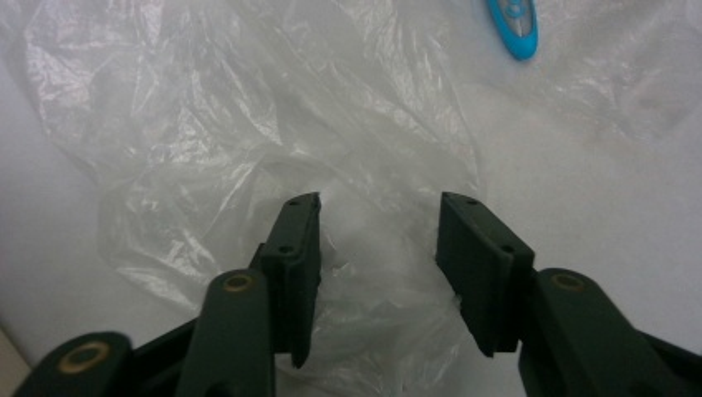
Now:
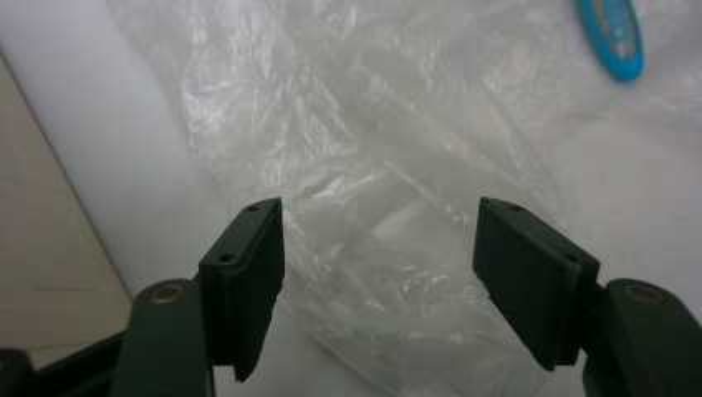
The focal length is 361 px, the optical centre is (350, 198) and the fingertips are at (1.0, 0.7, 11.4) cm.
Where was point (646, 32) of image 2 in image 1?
[540, 12]
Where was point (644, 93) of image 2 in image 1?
[538, 73]
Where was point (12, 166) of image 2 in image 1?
out of view
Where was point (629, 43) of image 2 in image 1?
[525, 21]
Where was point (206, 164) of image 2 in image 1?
[67, 143]
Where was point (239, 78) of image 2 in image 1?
[116, 39]
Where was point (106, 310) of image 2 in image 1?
out of view
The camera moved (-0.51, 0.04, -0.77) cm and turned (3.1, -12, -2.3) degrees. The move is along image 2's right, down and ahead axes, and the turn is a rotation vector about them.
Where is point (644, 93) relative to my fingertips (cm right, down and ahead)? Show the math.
Match in image 1: (538, 73)
Lens distortion: small
Corrected for the turn = (538, 73) rotated by (-3.1, 12, 2.3) degrees = (648, 88)
Shift in y = 88 - 93 = -5 px, too small to triangulate
Depth by eye: about 12.6 cm
Right of the camera = (x - centre x) * depth / focal length = (644 - 350) * 12.6 / 361 = 10.3 cm
Down from the camera = (y - centre y) * depth / focal length = (93 - 198) * 12.6 / 361 = -3.7 cm
Offset = (right, down, depth) - fingertips = (10.3, -3.7, 12.6) - (1.0, 0.7, 11.4) = (9.3, -4.4, 1.2) cm
Between the fingers? no
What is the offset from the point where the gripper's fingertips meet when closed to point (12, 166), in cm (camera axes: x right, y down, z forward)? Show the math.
Match in image 1: out of view, so can't triangulate
Depth by eye: about 12.5 cm
Right of the camera: about -11.9 cm
Down from the camera: about -1.1 cm
Offset = (right, down, depth) - fingertips = (-11.9, -1.1, 12.5) - (1.0, 0.7, 11.4) = (-12.9, -1.8, 1.1) cm
Between the fingers? no
